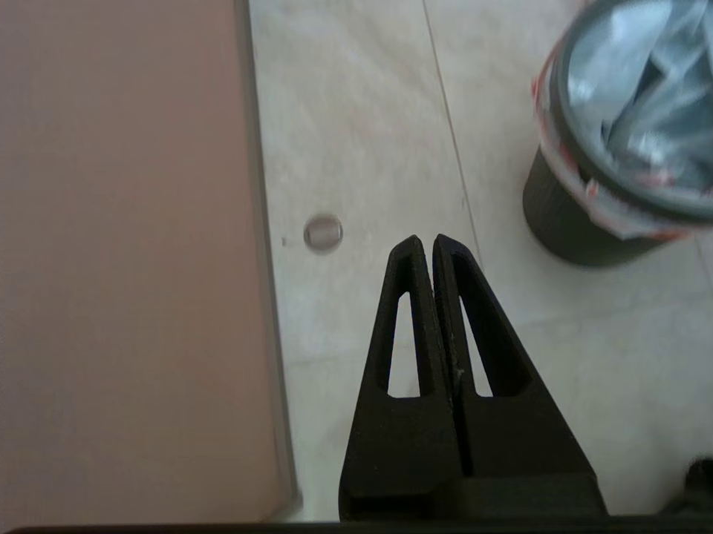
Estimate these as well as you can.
Figure out whether the spot at [225, 400] or the spot at [659, 405] is nearer the camera. The spot at [225, 400].
What's the camera's distance to the spot at [338, 280]? 70.2 centimetres.
Is the spot at [209, 242] set back farther from the camera than the spot at [226, 41]? Nope.
Where along the depth axis is the spot at [327, 338], counting from the camera? 67.3 centimetres.
